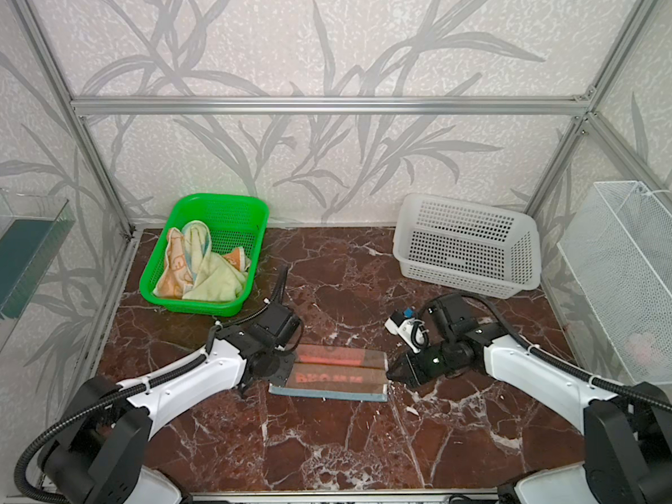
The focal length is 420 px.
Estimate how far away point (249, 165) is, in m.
1.123
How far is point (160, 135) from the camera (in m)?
1.048
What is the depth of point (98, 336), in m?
1.034
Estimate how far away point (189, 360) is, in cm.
55.3
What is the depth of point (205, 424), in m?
0.872
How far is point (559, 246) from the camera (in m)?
0.934
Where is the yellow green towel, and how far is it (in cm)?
(215, 278), 103.8 cm
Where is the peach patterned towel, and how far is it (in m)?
(176, 278), 1.034 m
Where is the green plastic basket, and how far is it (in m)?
(204, 259), 1.066 m
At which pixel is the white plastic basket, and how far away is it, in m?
(493, 251), 1.175 m
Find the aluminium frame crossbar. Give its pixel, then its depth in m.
(303, 104), 0.967 m
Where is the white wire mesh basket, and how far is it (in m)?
(657, 323), 0.787 m
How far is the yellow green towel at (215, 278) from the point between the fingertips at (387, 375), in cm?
47.6
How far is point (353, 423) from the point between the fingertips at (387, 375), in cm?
12.6
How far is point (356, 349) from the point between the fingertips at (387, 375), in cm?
13.0
